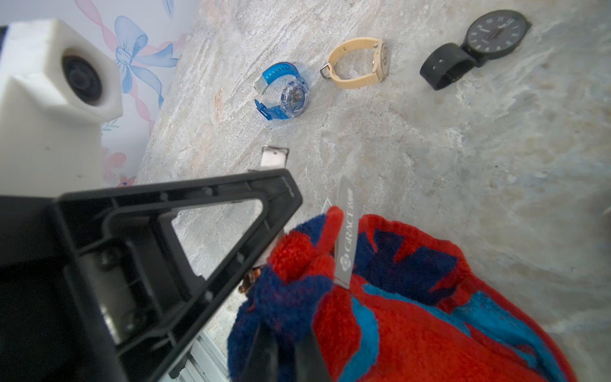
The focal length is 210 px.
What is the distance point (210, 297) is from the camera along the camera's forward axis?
73 mm

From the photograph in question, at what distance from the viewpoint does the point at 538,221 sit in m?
0.156

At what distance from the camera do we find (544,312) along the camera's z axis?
147 millimetres

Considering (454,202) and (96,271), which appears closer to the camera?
(96,271)

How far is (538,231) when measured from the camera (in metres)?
0.155

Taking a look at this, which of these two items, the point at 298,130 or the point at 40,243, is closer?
the point at 40,243

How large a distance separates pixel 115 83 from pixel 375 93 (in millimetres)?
229

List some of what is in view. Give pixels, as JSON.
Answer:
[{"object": "fleece cloth", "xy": [413, 313]}]

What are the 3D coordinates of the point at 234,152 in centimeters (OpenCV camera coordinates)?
(-9.2, -5.6, 33.8)

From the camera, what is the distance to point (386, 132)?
8.80 inches

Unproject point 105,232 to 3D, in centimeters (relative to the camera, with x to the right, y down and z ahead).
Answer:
(-6.0, 1.3, 6.9)

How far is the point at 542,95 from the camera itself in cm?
16.8

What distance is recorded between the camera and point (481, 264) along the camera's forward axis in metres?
0.167

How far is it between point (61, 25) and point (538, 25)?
1.043 ft

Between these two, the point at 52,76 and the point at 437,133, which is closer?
the point at 52,76

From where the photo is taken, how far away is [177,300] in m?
0.084

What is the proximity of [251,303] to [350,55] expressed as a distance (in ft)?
0.923

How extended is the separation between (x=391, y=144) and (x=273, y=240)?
187 mm
